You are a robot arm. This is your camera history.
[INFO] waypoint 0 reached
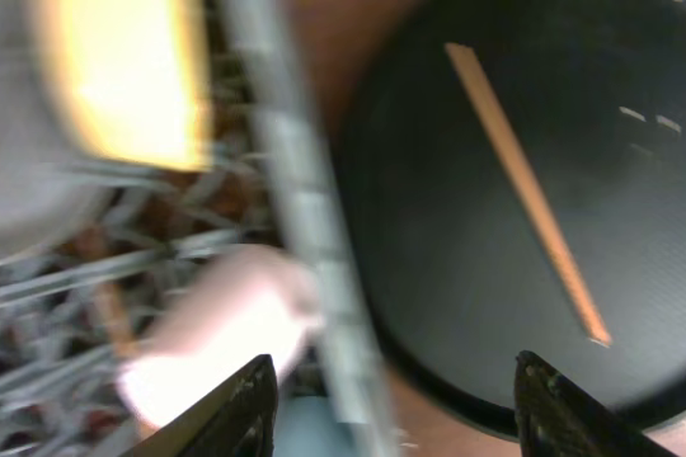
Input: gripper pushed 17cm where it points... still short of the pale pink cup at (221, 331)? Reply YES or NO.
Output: NO.
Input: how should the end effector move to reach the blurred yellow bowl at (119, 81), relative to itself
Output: 11.2cm to the left, 5.3cm up and 10.4cm forward in the hand's frame.
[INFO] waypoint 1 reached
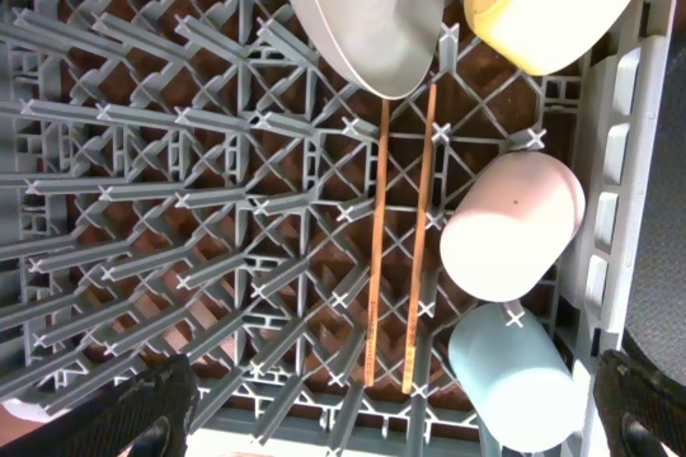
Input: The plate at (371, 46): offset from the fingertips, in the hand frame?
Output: It's 1.5cm to the left, 6.3cm up and 18.1cm forward.
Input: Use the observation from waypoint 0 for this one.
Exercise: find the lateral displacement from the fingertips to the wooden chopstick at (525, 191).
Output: 9.3cm to the right, more or less.
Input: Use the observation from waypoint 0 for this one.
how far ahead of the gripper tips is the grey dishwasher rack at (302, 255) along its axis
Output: 13.2cm from the fingertips.
